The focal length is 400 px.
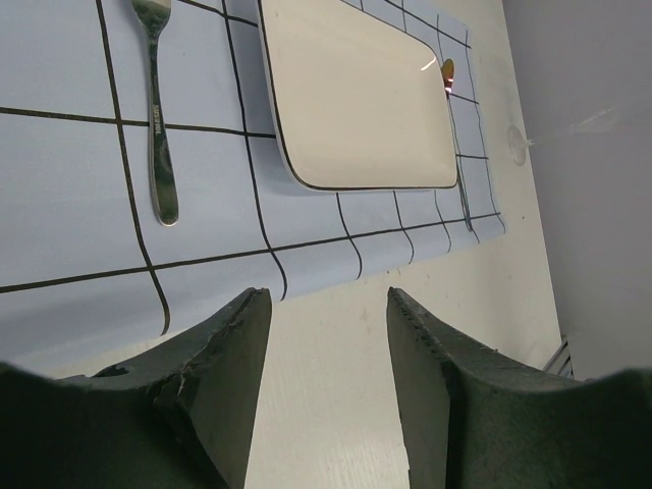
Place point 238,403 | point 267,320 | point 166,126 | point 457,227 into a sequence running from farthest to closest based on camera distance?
point 457,227 → point 166,126 → point 267,320 → point 238,403

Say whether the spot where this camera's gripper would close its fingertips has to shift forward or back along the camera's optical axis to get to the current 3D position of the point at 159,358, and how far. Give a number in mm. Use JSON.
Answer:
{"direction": "back", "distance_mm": 68}

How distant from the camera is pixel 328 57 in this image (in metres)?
0.326

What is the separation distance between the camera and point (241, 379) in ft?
0.348

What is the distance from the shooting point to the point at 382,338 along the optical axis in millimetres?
355

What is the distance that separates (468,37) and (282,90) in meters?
0.431

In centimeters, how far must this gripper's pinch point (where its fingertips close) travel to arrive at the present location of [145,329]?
10.7

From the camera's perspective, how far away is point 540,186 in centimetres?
76.7

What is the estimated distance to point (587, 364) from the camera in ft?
2.525

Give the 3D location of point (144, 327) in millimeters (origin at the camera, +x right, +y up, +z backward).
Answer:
(-92, -40, -200)

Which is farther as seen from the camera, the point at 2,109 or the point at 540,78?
the point at 540,78

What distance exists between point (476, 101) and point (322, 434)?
50.4 centimetres

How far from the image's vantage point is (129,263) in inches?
8.10

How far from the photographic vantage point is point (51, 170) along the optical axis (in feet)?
0.615

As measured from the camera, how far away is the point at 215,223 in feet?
0.808

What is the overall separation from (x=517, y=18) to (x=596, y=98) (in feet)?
0.702

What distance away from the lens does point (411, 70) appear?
0.412 metres

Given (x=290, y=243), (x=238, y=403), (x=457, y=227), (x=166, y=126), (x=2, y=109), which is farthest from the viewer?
(x=457, y=227)

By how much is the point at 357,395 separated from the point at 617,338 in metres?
0.652

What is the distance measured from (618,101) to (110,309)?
2.686 ft

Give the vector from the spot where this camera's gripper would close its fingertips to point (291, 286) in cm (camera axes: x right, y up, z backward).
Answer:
(-2.4, -0.8, -12.2)

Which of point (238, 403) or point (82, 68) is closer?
point (238, 403)

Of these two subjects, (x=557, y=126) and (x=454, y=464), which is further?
(x=557, y=126)

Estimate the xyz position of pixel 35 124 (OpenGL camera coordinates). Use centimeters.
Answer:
(-13.7, 5.8, -18.5)

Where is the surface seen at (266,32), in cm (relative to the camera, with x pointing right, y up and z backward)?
(-3.9, 14.1, -25.9)

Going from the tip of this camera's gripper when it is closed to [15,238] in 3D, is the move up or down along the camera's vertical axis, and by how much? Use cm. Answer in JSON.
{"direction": "up", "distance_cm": 2.2}

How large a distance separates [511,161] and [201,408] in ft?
2.272
